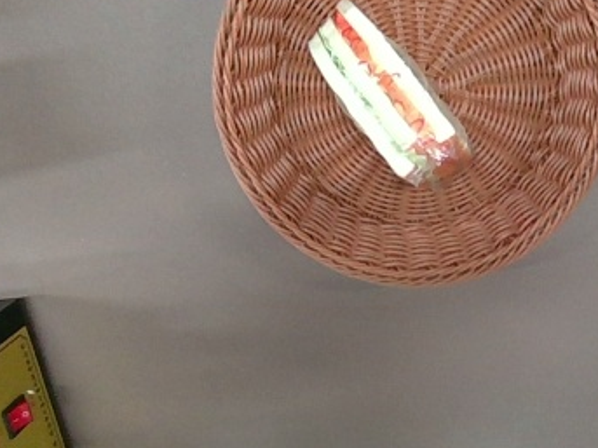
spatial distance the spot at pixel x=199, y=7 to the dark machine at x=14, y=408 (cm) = 37
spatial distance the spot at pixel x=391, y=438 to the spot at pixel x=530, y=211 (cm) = 26
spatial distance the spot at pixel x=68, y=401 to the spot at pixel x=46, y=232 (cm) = 16
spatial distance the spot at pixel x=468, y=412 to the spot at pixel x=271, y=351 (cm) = 19
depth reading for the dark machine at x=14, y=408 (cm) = 60
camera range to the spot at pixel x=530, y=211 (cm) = 50
